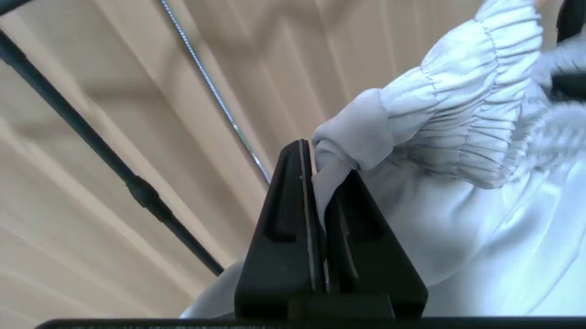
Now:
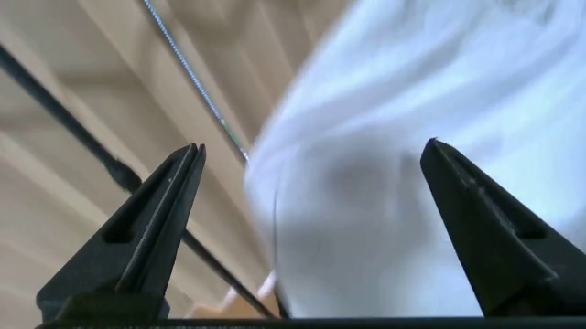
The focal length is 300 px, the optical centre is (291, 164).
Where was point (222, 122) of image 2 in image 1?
[241, 139]
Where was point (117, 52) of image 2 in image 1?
[143, 68]
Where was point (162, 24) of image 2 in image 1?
[189, 44]
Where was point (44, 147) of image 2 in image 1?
[67, 156]
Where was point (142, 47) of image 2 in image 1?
[167, 65]
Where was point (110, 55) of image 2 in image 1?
[136, 71]
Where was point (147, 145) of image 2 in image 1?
[166, 158]
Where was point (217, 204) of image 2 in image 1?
[230, 218]
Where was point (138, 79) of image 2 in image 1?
[161, 94]
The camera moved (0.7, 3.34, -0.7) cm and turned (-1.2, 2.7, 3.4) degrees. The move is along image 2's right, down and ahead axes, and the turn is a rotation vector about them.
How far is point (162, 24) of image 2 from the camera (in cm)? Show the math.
In image 1: (189, 44)
Lens distortion: small
With the camera's turn undone = (189, 44) rotated by (1.2, -2.7, -3.4) degrees = (165, 41)
Parallax in y = 41 − 24 = 17 px
Pixels from centre = 41 − 164 = -123 px
Depth = (focal length × move down − pixels from centre × move ahead) ÷ parallax = (300 × 3.34 − (-123) × (-0.7)) ÷ 17 = (1002 − 86.1) ÷ 17 = 915.9 ÷ 17 = 53.9 cm
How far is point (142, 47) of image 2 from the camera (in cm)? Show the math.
In image 1: (167, 65)
Lens distortion: small
With the camera's turn undone = (167, 65) rotated by (1.2, -2.7, -3.4) degrees = (143, 64)
Parallax in y = 64 − 47 = 17 px
Pixels from centre = 64 − 164 = -100 px
Depth = (focal length × move down − pixels from centre × move ahead) ÷ parallax = (300 × 3.34 − (-100) × (-0.7)) ÷ 17 = (1002 − 70) ÷ 17 = 932 ÷ 17 = 54.8 cm
